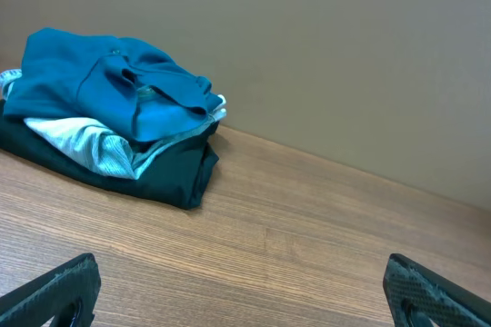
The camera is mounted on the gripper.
Relative to the pale striped cloth at (x=97, y=144), is the camera's pointing error a rightward one?
A. no
B. yes
B
A hand reaching in from which edge of the photo is more likely to knock the pale striped cloth at (x=97, y=144), left or right?
A. left
B. right
A
